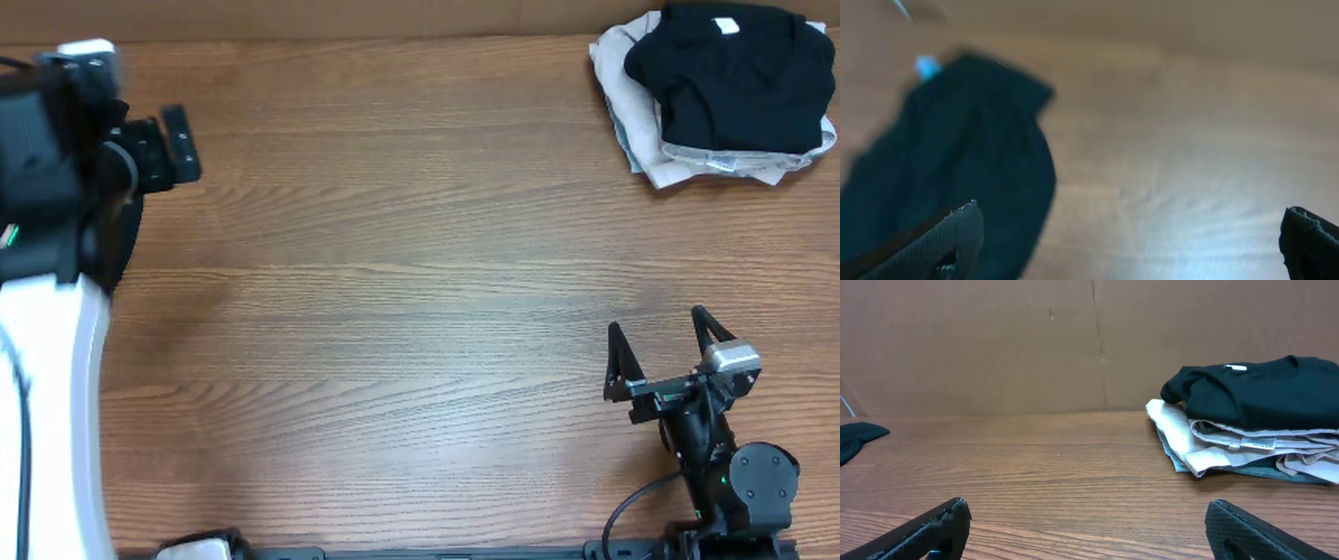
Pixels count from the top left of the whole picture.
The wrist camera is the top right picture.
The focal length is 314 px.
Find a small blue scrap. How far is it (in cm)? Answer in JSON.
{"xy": [926, 67], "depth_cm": 49.0}
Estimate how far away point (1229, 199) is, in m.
0.40
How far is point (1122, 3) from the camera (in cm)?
45.6
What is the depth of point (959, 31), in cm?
53.9
